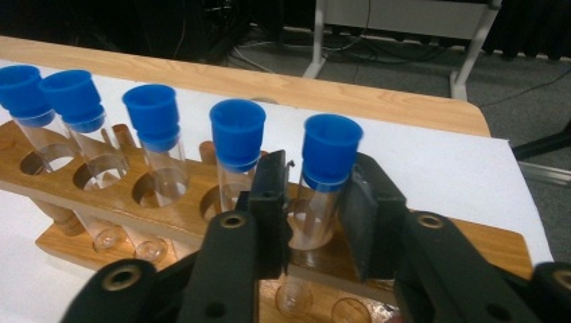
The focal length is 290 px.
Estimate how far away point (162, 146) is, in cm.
10.2
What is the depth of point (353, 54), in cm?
180.7
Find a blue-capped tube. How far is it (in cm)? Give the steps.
Location: (236, 115)
Edge pixels: (237, 100), (237, 198)
Apparent span = 198 - 100 = 98 px
Real span ≈ 2.9 cm
Distance from the camera = focal length · real span / apparent span = 290 · 2.9 / 98 = 8.6 cm
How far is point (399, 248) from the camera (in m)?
0.074
